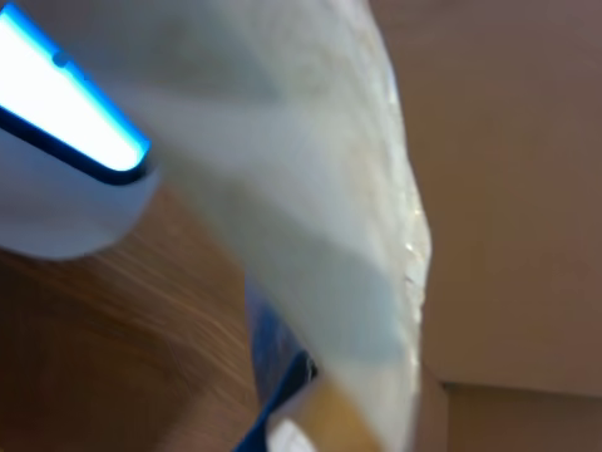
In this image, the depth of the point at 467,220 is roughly 0.35 metres.
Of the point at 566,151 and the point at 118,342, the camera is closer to the point at 118,342.
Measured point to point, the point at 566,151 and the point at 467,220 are 0.10 metres apart.
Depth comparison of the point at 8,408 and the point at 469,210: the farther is the point at 469,210.
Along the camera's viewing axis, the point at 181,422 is 0.24 metres out.
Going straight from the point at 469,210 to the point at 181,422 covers 0.27 metres.
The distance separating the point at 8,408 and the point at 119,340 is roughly 0.05 metres.
